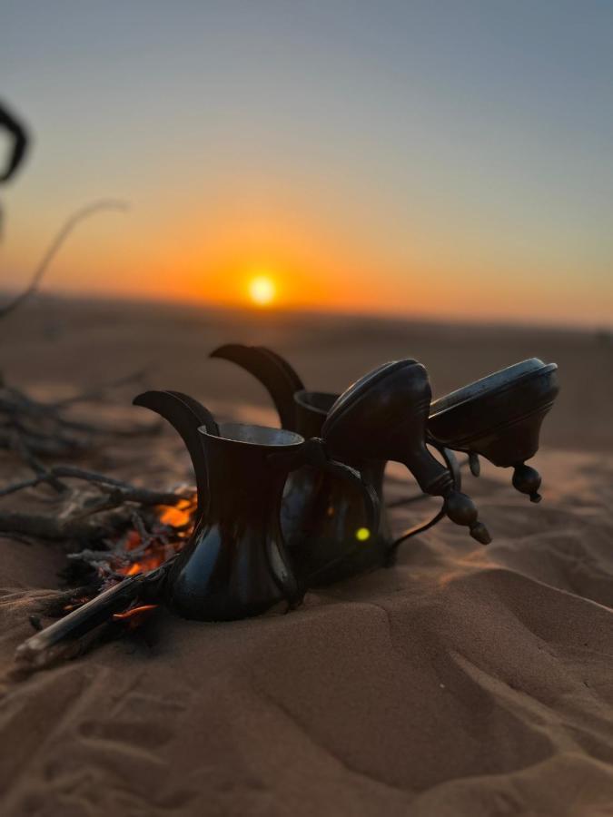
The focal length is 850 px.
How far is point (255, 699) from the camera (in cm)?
67.5
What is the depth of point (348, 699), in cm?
68.9
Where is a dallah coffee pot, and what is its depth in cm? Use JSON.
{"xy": [240, 511], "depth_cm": 76.5}
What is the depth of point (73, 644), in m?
0.724
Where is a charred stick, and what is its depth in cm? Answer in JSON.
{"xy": [95, 613], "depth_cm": 73.7}
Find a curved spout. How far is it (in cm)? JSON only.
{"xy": [186, 428], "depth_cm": 78.9}
